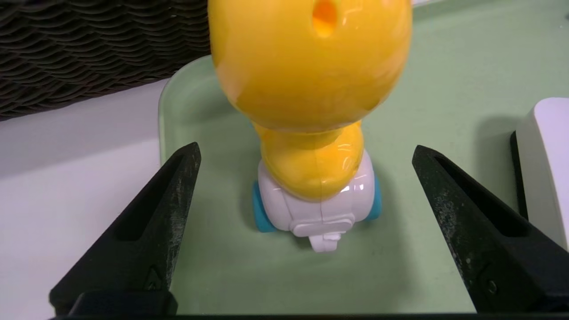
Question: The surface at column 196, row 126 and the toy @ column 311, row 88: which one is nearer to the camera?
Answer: toy @ column 311, row 88

